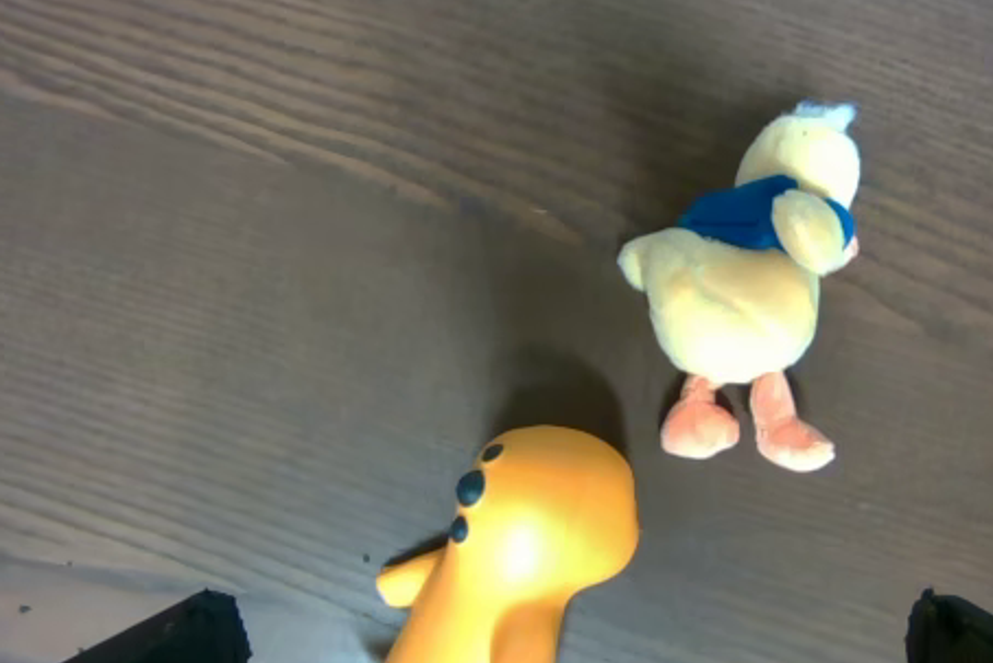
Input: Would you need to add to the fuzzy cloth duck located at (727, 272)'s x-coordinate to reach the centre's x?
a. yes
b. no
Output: b
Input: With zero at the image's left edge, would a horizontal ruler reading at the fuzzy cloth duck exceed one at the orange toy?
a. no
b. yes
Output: b
